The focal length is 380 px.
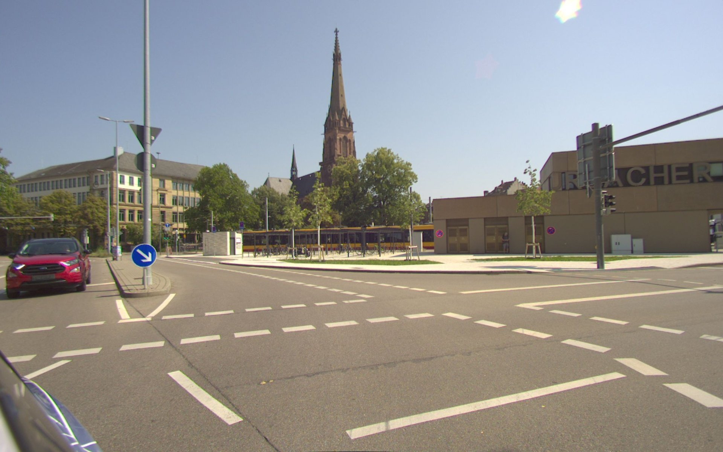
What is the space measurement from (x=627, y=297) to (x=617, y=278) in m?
4.02

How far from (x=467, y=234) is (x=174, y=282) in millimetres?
24039

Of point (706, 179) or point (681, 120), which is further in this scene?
point (706, 179)

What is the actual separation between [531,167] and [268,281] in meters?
17.7

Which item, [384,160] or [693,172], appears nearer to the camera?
[693,172]

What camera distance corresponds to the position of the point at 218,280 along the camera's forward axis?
12601 mm

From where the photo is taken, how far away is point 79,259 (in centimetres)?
1114

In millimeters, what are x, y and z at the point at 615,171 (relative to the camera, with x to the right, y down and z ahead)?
(11026, -2191, 15989)

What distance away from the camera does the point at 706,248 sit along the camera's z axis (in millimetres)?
25103

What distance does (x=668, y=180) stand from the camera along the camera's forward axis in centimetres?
2592

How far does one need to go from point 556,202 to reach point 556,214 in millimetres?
884

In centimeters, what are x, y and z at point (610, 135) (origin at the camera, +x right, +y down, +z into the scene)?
(1094, -374, 1611)

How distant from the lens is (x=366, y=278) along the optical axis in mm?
12803

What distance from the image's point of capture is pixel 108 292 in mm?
10293

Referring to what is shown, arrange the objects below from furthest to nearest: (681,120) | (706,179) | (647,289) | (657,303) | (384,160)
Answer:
(384,160)
(706,179)
(681,120)
(647,289)
(657,303)

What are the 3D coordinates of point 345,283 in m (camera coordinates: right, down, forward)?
(-0.32, 1.72, 11.36)

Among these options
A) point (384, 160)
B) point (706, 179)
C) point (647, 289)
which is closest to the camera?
point (647, 289)

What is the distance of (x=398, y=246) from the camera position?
48801 millimetres

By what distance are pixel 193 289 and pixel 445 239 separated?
78.8 ft

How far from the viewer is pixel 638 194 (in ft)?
87.0

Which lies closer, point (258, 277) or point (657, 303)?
point (657, 303)

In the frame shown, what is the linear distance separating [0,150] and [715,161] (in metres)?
73.7

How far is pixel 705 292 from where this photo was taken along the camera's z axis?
8.58m
